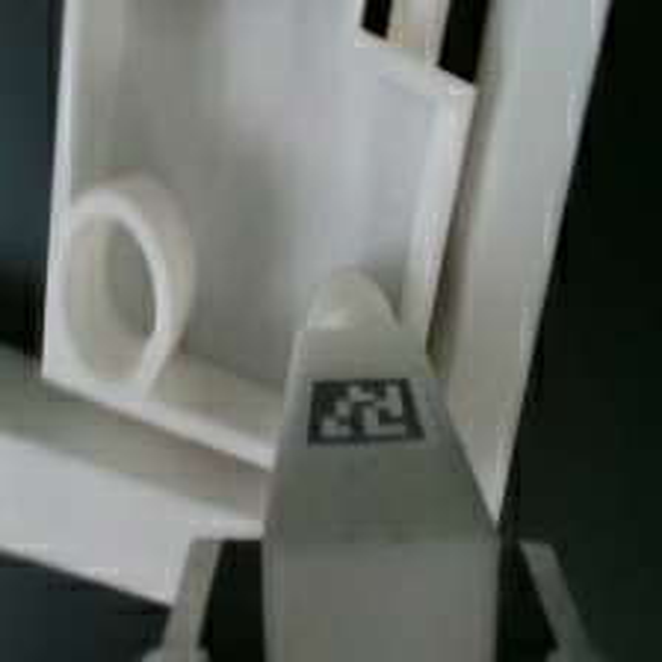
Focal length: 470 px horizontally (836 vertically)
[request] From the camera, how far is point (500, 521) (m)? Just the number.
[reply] 0.169
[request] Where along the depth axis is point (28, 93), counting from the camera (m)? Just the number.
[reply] 0.144
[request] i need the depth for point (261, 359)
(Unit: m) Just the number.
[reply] 0.157
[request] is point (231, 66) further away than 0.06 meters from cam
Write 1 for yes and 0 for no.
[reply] 1
